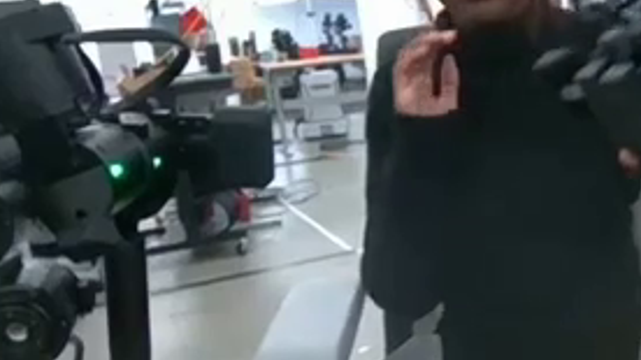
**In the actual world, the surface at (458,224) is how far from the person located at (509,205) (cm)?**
~5 centimeters

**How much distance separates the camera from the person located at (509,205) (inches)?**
~25 inches

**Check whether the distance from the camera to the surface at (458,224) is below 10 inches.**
No

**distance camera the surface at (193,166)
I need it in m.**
~0.55 meters

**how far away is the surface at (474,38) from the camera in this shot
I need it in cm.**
~64 centimeters

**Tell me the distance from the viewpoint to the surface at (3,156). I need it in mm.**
~474 millimeters

